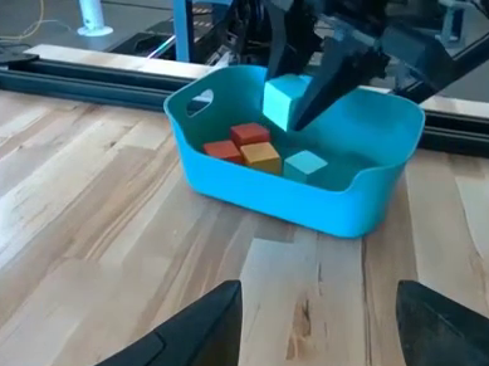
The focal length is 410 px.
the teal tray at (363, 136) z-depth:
412 millimeters
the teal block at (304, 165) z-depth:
364 millimeters
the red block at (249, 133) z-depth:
404 millimeters
